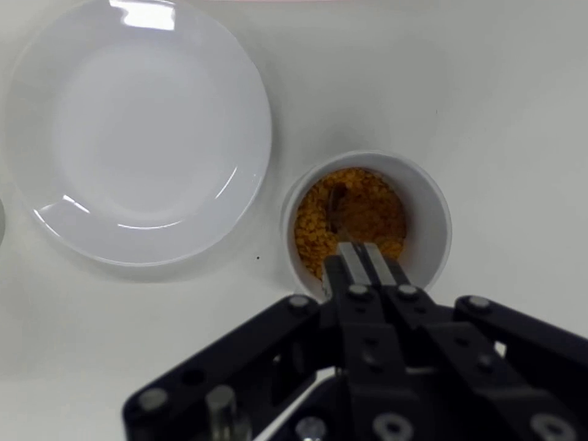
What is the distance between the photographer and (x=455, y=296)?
0.325m

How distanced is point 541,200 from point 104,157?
1.072 feet

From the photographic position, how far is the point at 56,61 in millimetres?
290

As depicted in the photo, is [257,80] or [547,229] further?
[547,229]

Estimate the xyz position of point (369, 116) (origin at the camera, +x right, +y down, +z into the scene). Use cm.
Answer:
(5.6, -7.7, 31.3)

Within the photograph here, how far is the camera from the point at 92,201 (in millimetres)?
303

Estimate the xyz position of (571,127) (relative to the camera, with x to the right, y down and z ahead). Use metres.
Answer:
(0.205, -0.069, 0.321)

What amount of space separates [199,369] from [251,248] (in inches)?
8.91

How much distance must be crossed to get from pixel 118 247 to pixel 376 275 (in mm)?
225

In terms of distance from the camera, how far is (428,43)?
1.023 ft

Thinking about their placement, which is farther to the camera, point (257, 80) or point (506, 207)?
point (506, 207)

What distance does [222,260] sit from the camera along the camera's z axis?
1.032 feet

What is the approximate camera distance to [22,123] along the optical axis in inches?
11.45

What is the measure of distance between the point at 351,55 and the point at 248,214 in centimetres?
13.9

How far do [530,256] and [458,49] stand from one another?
0.540ft

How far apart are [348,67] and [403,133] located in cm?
6.3

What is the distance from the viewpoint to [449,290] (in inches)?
12.76

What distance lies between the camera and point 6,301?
30.8 centimetres

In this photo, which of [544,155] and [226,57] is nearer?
[226,57]

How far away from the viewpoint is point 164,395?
0.264 feet

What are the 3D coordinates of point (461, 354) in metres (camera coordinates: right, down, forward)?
(0.036, 0.029, 0.091)
